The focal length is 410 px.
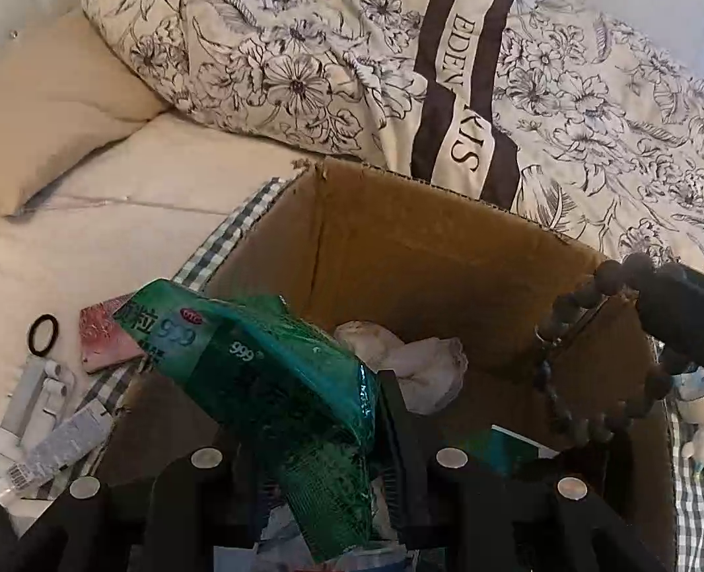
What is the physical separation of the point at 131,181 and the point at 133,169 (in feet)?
0.097

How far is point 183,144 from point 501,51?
1.594ft

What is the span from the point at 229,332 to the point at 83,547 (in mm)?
49

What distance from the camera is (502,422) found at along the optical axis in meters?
0.283

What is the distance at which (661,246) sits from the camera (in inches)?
14.81

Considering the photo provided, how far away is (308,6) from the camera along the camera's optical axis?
0.497m

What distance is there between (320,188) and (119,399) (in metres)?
0.206

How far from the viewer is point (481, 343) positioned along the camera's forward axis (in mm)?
291

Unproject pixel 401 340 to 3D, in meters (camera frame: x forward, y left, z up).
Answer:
(0.294, -0.036, -0.040)

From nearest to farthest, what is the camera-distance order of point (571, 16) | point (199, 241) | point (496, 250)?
point (496, 250) → point (199, 241) → point (571, 16)

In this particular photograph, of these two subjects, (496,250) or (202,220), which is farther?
(202,220)

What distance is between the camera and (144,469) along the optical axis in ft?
0.399

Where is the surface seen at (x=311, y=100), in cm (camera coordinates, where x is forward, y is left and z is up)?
(42.7, 4.4, 21.0)

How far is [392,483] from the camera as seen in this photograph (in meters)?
0.078

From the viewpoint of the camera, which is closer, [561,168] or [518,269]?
[518,269]

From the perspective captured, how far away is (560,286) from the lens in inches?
9.32

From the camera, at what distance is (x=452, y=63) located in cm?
53.0

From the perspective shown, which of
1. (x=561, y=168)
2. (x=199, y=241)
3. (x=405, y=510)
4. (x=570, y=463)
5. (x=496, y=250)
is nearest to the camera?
(x=405, y=510)

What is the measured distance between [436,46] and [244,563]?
2.112 feet

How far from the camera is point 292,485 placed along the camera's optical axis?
80mm

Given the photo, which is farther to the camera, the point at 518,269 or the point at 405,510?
the point at 518,269

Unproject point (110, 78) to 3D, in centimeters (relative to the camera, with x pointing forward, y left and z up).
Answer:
(46.7, 35.2, 30.8)

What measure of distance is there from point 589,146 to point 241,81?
0.480 meters
